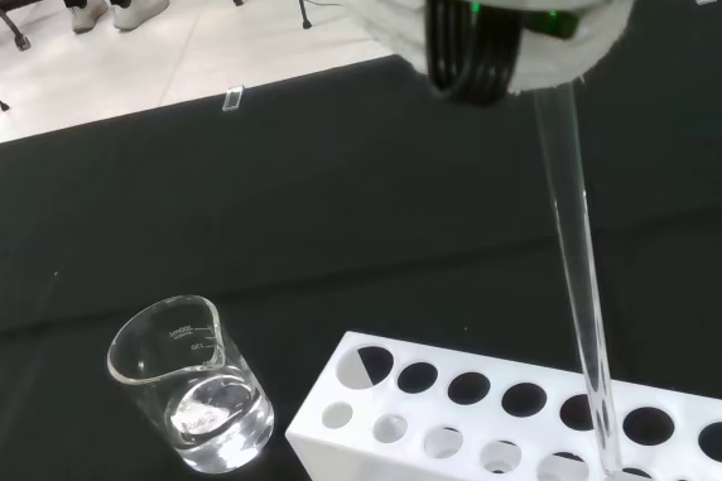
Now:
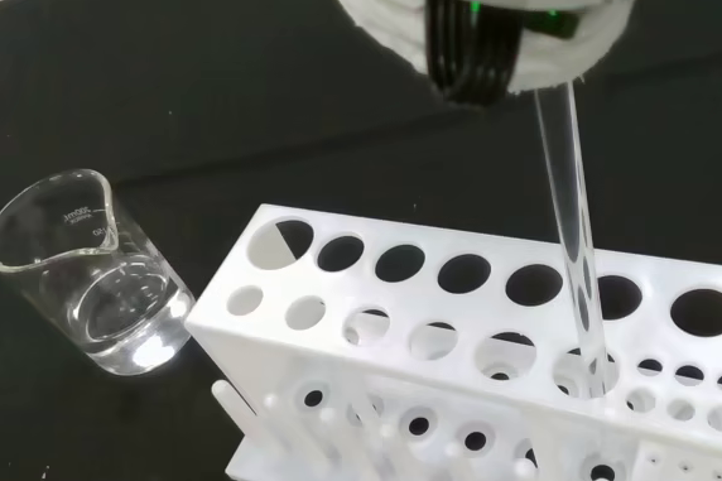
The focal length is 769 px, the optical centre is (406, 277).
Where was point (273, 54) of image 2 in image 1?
[335, 187]
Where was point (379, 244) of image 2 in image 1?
[450, 371]
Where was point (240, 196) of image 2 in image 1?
[309, 313]
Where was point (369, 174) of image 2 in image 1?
[424, 298]
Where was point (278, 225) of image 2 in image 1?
[360, 350]
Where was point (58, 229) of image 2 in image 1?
[165, 343]
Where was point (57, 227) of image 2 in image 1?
[164, 342]
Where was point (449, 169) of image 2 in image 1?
[495, 297]
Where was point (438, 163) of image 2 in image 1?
[485, 291]
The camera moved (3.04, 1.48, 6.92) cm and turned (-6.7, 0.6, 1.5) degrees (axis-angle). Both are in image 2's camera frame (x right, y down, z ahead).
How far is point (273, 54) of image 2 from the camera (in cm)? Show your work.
Same point in image 1: (335, 187)
Lens distortion: small
With the camera's turn undone = (335, 187) rotated by (6.7, -0.6, -1.5) degrees = (322, 96)
Parallax in x = 322 - 273 = 49 px
Pixels from centre = 322 - 406 = -84 px
Depth = (focal length * move right - pixels from centre * move ahead) / parallax = (769 * 3.04 - (-84) * 6.92) / 49 = (2337.76 - (-581.28)) / 49 = 2919.04 / 49 = 59.6 cm
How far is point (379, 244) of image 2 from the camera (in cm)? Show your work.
Same point in image 1: (450, 371)
Lens distortion: small
With the camera's turn undone = (450, 371) rotated by (6.7, -0.6, -1.5) degrees = (443, 280)
Parallax in x = 443 - 379 = 64 px
Pixels from centre = 443 - 406 = 37 px
Depth = (focal length * move right - pixels from centre * move ahead) / parallax = (769 * 3.04 - 37 * 6.92) / 64 = (2337.76 - 256.04) / 64 = 2081.72 / 64 = 32.5 cm
